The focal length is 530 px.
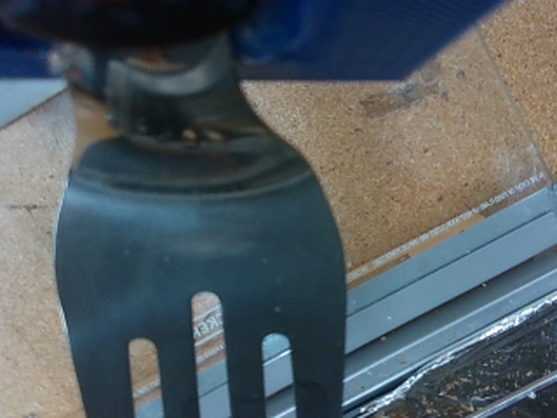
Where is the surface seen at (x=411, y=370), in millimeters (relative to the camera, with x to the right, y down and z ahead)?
(52, 68, 221)

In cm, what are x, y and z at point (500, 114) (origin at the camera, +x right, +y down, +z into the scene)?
(11.2, -4.9, 28.2)

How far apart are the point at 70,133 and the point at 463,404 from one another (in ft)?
0.762

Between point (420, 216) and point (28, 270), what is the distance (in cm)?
21.6

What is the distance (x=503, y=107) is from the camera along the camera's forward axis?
28.1cm

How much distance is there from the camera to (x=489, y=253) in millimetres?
225

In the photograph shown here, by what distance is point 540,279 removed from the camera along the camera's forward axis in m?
0.217

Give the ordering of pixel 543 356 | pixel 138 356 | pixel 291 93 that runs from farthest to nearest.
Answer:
pixel 138 356 > pixel 291 93 > pixel 543 356

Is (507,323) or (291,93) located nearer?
(507,323)

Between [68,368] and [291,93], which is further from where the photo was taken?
[68,368]

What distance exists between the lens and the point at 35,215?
0.938ft

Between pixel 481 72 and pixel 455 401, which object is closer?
pixel 455 401

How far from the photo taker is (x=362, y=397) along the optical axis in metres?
0.223

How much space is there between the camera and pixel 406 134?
0.928 feet

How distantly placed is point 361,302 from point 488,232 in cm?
6.1

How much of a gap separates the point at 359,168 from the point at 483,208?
77 millimetres

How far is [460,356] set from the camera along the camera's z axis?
0.719 ft

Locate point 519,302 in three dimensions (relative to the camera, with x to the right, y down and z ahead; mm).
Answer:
(94, 39, 218)

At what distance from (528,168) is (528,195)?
0.237 ft

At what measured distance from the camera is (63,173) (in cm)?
28.1

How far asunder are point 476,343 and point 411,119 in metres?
0.121

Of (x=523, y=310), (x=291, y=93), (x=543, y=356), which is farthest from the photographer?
(x=291, y=93)

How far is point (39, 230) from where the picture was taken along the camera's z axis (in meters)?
0.288
